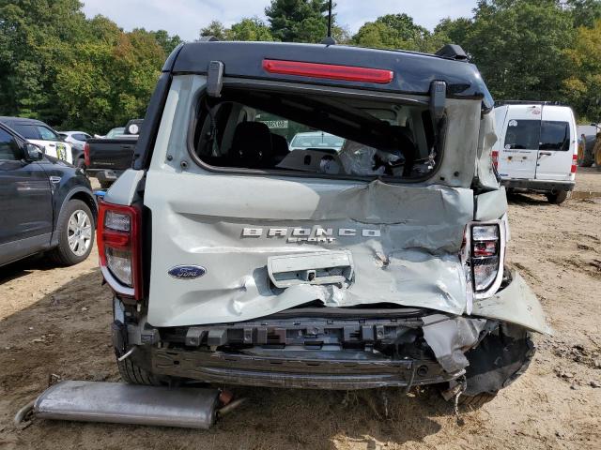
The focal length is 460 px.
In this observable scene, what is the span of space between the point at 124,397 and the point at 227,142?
1828mm

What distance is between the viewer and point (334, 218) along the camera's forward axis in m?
2.33

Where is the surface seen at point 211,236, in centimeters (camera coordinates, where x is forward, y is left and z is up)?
(224, 43, -6)

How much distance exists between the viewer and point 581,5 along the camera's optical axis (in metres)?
43.0

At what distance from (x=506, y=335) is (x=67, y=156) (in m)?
13.3

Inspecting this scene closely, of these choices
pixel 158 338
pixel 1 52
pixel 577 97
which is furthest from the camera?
pixel 1 52

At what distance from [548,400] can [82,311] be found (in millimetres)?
4018

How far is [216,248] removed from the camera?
87.7 inches

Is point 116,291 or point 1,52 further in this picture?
point 1,52

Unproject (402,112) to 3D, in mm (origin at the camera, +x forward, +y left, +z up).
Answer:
(3143, -698, 776)

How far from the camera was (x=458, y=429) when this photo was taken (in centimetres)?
275

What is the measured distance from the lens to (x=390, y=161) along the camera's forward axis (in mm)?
2904

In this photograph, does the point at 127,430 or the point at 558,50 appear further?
the point at 558,50

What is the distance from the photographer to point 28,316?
170 inches

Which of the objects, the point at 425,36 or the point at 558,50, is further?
the point at 425,36

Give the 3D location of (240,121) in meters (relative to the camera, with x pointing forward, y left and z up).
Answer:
(3.38, 0.44, 0.76)

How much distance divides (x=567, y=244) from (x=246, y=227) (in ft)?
23.2

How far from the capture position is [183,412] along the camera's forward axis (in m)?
2.47

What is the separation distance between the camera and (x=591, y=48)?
1315 inches

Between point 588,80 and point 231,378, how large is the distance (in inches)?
1544

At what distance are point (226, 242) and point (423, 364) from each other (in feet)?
3.62

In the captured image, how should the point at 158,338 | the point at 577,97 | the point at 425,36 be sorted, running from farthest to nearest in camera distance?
the point at 425,36 → the point at 577,97 → the point at 158,338

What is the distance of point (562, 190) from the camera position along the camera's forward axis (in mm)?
11031
